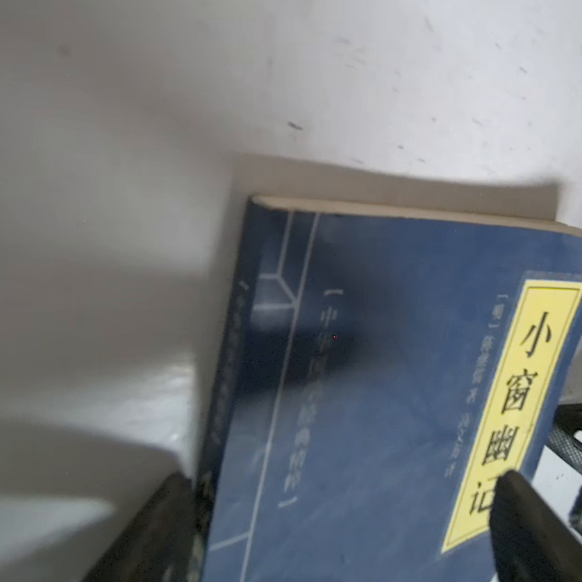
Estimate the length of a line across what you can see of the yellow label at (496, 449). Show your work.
Actual span ≈ 8.3 cm
Opposite edges: (464, 541), (556, 280)
Span in the image = √((556 - 464)² + (541 - 280)²) = 277 px
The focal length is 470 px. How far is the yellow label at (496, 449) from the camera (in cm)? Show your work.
Depth = focal length × actual span / span in the image = 470 × 8.3 / 277 = 14.1 cm
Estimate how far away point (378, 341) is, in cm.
10.1
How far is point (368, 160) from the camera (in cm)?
10.0
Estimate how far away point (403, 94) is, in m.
0.10
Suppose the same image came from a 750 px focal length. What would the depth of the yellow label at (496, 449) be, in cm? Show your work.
Depth = focal length × actual span / span in the image = 750 × 8.3 / 277 = 22.5 cm
